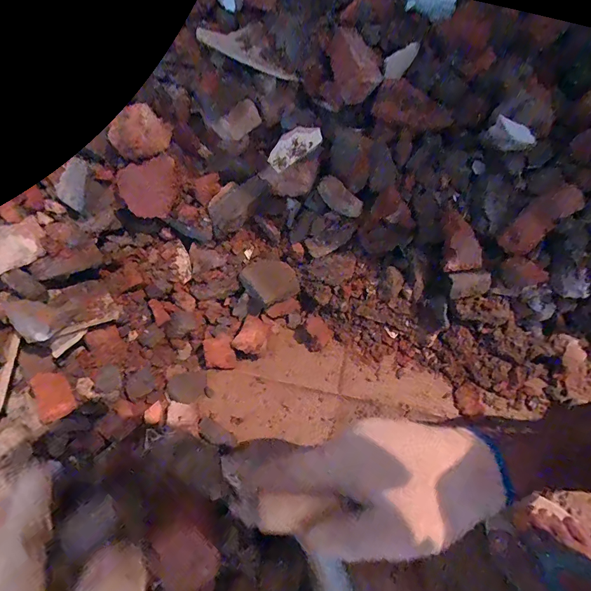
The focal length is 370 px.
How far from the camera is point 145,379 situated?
519mm

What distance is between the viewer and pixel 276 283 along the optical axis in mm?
580

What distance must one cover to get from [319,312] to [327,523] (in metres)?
0.352

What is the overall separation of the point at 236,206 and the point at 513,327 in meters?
0.431

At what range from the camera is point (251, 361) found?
21.94 inches

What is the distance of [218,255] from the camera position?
0.538 m

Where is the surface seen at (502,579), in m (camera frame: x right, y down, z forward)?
(0.245, 0.337, 0.435)

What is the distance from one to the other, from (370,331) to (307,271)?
0.138m

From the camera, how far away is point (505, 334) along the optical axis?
529 millimetres

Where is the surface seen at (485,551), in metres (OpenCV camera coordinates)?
(0.232, 0.312, 0.448)

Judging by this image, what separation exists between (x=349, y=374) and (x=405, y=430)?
0.271 metres

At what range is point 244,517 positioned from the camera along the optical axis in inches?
10.57

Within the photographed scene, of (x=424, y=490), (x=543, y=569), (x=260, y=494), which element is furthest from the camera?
(x=543, y=569)

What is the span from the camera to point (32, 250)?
1.388 feet

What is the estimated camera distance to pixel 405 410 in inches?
21.08

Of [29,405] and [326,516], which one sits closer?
[326,516]

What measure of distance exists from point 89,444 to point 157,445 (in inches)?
3.33

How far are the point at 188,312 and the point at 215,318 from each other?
0.135 feet

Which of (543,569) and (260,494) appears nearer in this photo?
(260,494)

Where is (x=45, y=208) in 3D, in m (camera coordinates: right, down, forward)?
(-0.309, -0.107, 0.453)

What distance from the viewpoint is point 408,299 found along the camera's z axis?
1.807 feet

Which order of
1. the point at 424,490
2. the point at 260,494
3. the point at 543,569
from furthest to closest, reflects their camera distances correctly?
the point at 543,569 → the point at 260,494 → the point at 424,490

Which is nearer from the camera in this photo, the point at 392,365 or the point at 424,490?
the point at 424,490
